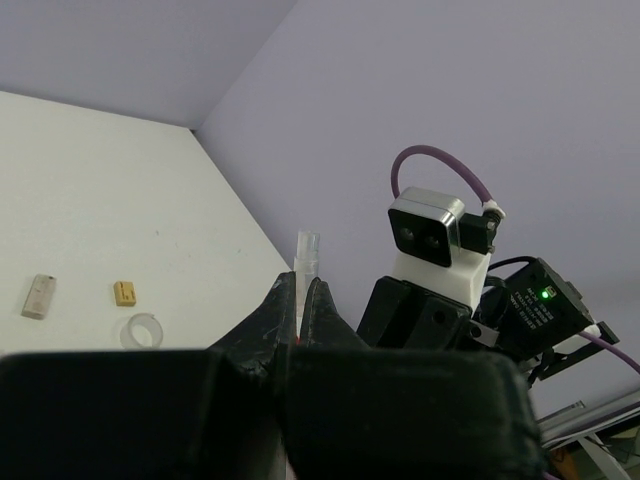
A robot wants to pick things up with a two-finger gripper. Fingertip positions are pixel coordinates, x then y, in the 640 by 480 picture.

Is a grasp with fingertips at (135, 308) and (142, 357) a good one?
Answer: Yes

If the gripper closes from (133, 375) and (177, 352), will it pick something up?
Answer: No

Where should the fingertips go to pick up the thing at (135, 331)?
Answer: [[135, 311], [145, 352]]

